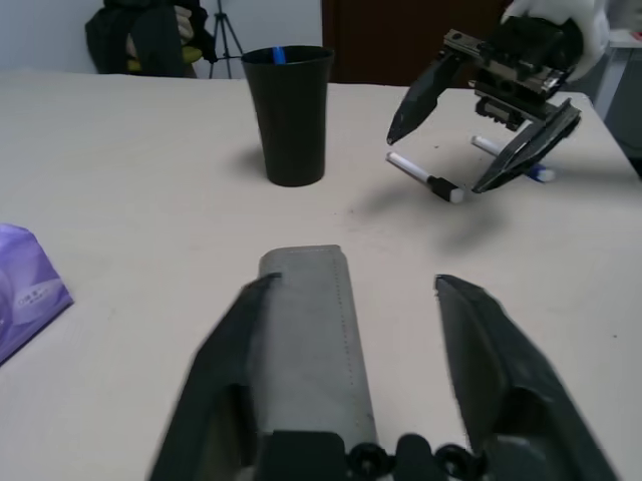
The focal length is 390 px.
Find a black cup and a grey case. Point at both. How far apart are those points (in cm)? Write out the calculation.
Black cup: pixel (288, 90), depth: about 32.2 cm
Grey case: pixel (311, 381), depth: about 17.8 cm
Difference in the image plane: about 19.0 cm
Depth difference = 32.2 - 17.8 = 14.4 cm
Distance = sqrt(difference in the image plane^2 + depth difference^2) = sqrt(19.0^2 + 14.4^2) = 23.8 cm
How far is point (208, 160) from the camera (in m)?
0.446
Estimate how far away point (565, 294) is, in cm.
24.9
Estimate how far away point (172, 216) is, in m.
0.350
